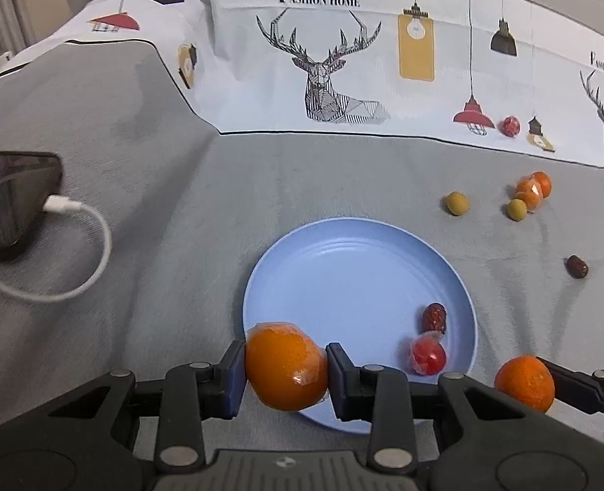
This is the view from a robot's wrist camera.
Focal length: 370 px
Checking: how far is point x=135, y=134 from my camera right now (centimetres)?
27.8 cm
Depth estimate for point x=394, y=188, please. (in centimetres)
42.5 cm
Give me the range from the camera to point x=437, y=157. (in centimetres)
46.9 cm
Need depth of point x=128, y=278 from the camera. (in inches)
10.2 in
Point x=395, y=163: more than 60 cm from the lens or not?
no
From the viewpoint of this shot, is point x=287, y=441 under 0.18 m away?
no
